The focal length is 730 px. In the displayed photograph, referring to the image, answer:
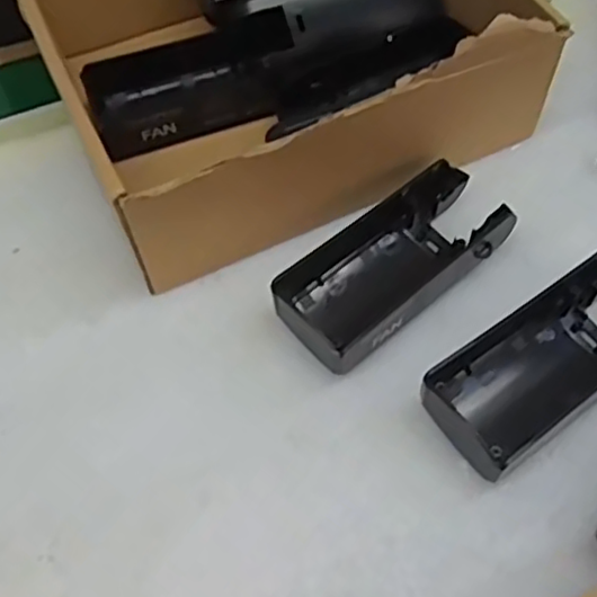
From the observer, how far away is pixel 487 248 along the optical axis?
314 mm

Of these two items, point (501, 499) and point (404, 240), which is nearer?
point (501, 499)

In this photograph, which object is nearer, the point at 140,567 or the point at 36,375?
the point at 140,567

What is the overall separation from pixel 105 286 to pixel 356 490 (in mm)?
142

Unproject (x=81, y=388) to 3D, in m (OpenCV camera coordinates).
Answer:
(-0.087, 0.036, 0.306)

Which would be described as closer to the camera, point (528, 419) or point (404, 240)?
point (528, 419)

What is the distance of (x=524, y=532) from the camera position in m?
0.267

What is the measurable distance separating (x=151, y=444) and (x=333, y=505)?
0.074m

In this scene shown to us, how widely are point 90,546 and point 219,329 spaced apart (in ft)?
0.315

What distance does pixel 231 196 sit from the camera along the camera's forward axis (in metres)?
0.316

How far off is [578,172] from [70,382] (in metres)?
0.259

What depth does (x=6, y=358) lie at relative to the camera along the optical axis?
0.318m

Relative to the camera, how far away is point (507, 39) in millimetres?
288

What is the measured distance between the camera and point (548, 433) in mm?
286

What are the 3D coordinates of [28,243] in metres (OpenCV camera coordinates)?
(-0.124, -0.026, 0.346)

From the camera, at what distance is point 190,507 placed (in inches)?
10.97

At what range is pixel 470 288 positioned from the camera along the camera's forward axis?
319 mm

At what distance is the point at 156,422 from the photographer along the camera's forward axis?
29.5 centimetres

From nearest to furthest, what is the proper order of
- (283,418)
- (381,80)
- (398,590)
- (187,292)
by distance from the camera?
1. (398,590)
2. (283,418)
3. (187,292)
4. (381,80)

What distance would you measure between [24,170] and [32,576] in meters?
0.187

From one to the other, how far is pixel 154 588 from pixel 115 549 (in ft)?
0.067

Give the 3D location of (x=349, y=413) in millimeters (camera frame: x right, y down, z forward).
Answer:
(21, 46, 298)

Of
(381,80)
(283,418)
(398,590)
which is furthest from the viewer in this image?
(381,80)
